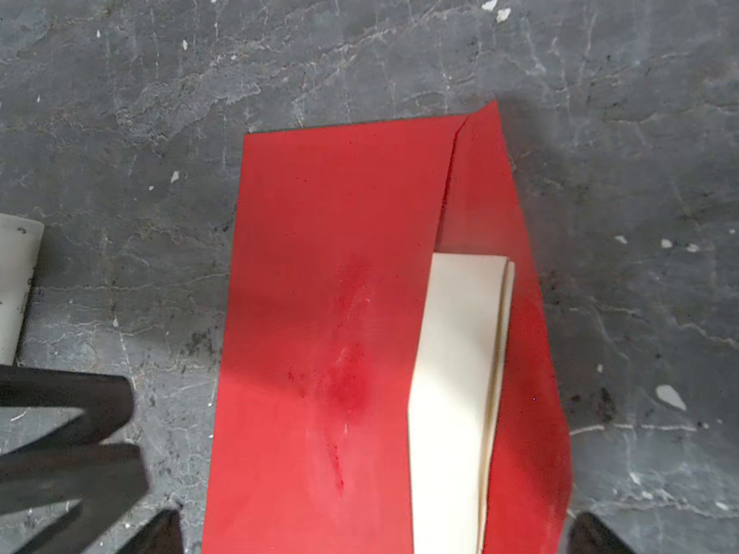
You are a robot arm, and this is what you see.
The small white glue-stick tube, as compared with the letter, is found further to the left in the image.
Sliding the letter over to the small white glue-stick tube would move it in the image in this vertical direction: up.
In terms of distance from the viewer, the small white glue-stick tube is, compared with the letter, farther.
